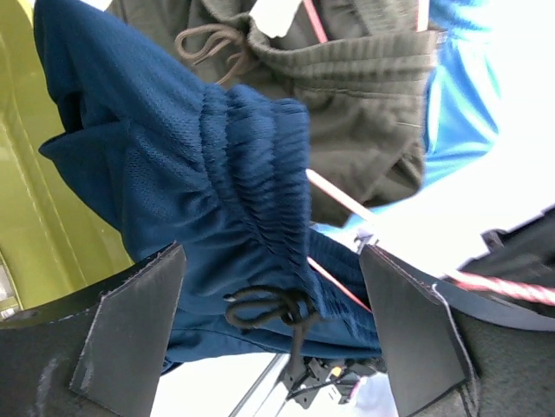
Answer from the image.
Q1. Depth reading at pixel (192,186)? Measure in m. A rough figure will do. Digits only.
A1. 0.16

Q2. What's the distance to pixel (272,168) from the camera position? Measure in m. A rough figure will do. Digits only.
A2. 0.15

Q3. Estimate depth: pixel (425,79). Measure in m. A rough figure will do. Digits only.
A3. 0.27

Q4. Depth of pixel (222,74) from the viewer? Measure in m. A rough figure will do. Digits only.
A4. 0.38

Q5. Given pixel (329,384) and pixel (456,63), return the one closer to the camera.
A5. pixel (456,63)

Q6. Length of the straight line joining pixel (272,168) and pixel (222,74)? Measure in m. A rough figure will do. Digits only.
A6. 0.27

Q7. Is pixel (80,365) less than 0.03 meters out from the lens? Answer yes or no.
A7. No.

